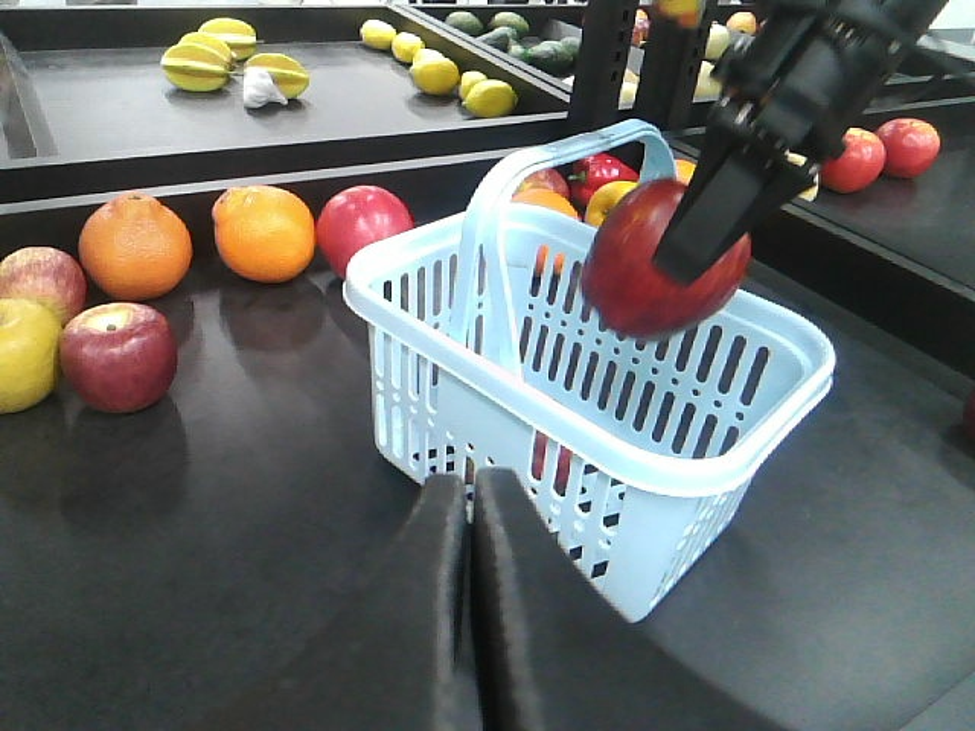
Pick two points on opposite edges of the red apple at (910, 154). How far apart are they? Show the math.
True size ≈ 9.0 cm
Endpoints: (905, 118), (914, 175)
Apparent size = √((914 − 905)² + (175 − 118)²) = 58 px
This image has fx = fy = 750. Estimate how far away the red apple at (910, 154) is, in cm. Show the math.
Depth = focal length × true size / apparent size = 750 × 9.0 / 58 = 116.4 cm
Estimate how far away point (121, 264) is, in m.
0.66
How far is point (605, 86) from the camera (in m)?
0.99
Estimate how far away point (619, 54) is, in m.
0.96
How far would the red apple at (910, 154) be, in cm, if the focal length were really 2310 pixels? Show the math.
Depth = focal length × true size / apparent size = 2310 × 9.0 / 58 = 358.4 cm
